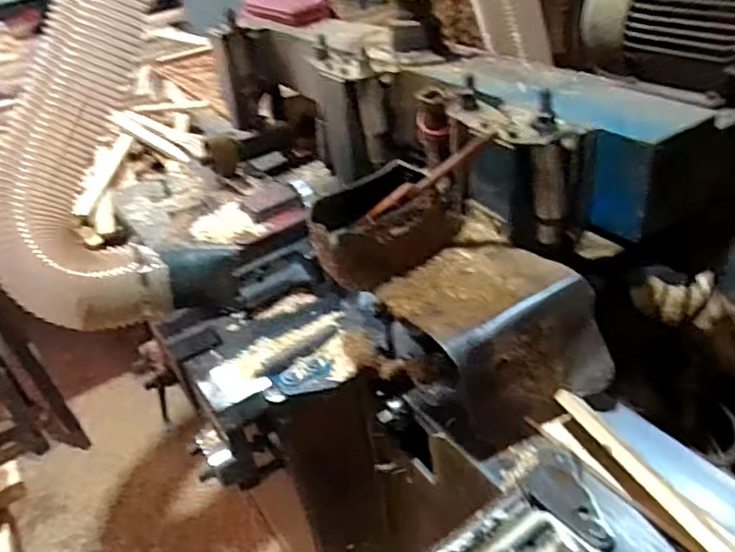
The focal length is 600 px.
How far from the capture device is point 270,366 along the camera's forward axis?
0.941 meters

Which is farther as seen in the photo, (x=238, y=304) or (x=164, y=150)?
(x=164, y=150)

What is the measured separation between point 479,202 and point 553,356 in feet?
0.782

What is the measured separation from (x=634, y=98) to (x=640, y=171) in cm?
14.6

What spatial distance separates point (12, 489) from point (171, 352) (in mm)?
371

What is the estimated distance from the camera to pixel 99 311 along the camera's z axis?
37.24 inches

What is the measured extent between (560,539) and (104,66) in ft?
3.002

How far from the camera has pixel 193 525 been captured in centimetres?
161.3

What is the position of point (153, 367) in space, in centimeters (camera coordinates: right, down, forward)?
(-39.9, 17.1, 111.7)

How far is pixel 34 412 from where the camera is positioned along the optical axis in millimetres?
1911

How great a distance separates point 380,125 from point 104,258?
50.7cm

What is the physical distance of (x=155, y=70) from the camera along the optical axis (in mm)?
2557

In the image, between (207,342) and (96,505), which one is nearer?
(207,342)

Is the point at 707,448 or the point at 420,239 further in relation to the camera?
the point at 707,448

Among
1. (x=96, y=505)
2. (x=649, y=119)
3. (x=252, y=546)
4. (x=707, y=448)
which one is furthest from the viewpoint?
(x=96, y=505)

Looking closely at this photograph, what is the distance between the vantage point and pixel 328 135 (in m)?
1.148

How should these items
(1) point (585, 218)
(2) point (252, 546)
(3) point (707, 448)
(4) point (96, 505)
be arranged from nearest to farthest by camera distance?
(1) point (585, 218) → (3) point (707, 448) → (2) point (252, 546) → (4) point (96, 505)

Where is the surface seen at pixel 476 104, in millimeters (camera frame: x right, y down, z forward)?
(152, -238, 833)

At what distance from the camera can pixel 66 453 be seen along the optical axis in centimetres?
184.9

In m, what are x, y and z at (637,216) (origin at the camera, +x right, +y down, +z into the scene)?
(0.346, -0.076, 0.766)

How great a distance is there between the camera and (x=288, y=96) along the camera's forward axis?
1584 mm

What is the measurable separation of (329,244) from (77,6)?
1.705 feet

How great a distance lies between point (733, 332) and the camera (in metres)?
1.500
